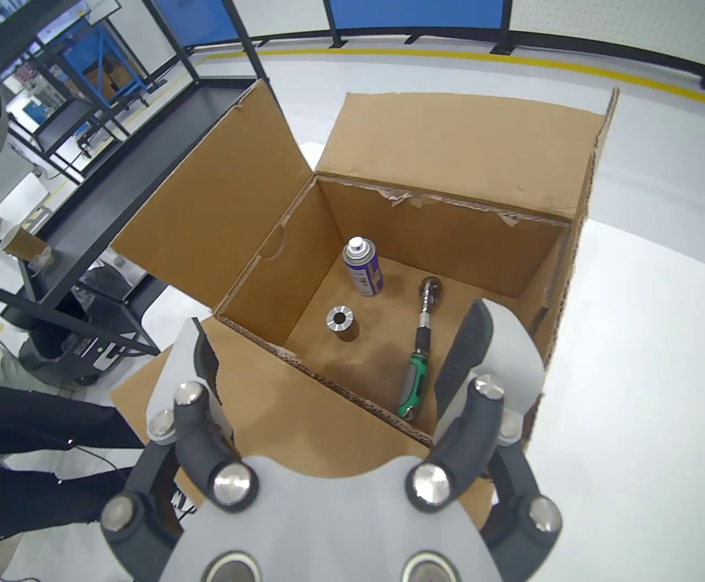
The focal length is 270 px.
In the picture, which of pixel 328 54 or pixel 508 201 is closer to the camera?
pixel 508 201

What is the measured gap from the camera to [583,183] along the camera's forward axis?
0.732 ft

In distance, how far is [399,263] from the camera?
440mm

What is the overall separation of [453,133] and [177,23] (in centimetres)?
450.8

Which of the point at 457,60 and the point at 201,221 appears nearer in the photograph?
the point at 201,221

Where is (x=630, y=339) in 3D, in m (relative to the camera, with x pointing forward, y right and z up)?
(0.313, 0.362, -0.052)

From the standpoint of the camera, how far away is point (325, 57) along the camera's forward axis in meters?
2.19

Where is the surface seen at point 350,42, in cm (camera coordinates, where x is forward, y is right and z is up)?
(222.0, 4.9, 230.6)

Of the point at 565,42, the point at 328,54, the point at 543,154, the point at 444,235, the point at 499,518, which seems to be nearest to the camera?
the point at 499,518

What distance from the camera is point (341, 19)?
2041 millimetres

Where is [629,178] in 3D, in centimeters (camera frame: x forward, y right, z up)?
(103.7, 123.5, 52.4)

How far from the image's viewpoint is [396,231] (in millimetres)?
374

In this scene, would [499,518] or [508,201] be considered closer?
[499,518]

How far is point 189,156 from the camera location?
24.9cm

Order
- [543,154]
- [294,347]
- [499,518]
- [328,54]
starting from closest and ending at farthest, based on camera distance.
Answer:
[499,518] → [543,154] → [294,347] → [328,54]

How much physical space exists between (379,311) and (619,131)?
1.71 metres

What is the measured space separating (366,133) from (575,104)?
5.754 feet

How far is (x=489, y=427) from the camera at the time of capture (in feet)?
0.22

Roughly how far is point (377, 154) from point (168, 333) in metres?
0.50

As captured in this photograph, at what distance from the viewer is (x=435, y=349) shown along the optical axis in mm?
366

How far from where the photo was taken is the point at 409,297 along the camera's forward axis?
41.0 centimetres

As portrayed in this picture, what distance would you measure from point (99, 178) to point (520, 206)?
1018 mm

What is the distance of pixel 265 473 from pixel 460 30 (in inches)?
106.41
